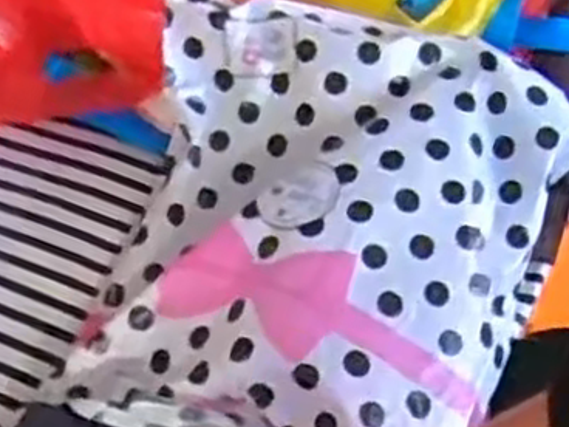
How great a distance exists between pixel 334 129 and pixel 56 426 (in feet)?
0.91

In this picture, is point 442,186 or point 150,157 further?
point 150,157

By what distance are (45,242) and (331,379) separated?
11.00 inches

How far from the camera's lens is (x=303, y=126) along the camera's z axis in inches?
30.41

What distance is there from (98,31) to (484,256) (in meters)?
0.34

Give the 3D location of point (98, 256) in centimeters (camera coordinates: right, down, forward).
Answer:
(-13.5, 3.1, 79.5)

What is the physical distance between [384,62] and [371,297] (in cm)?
19.2

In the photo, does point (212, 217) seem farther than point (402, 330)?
Yes

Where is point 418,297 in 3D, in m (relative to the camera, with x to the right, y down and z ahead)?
(0.084, 0.053, 0.665)

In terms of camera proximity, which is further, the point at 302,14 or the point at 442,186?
the point at 302,14

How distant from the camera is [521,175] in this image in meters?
0.73

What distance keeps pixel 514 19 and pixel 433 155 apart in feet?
0.51

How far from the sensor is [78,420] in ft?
2.22

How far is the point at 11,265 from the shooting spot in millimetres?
796

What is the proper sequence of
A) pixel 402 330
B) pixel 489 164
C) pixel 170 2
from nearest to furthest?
pixel 402 330, pixel 489 164, pixel 170 2

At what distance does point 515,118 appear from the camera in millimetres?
728

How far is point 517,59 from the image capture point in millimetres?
765

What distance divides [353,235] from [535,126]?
0.526 ft

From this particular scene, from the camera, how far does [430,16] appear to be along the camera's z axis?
77.8cm

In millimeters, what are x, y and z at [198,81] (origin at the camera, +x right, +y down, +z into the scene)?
(-62, -97, 792)

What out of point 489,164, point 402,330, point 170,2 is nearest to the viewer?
point 402,330

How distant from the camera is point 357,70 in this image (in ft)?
2.50

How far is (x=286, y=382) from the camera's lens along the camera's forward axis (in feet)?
2.09
